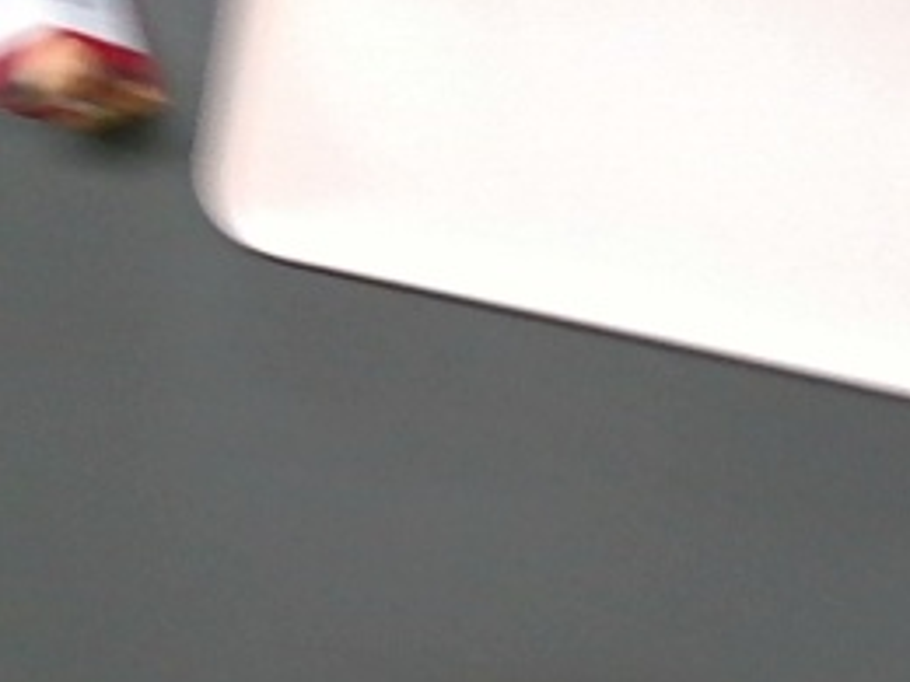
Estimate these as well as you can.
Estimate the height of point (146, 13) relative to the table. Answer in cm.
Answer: 0.0 cm
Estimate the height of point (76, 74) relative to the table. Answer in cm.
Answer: 6.5 cm
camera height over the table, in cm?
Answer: 60.8 cm
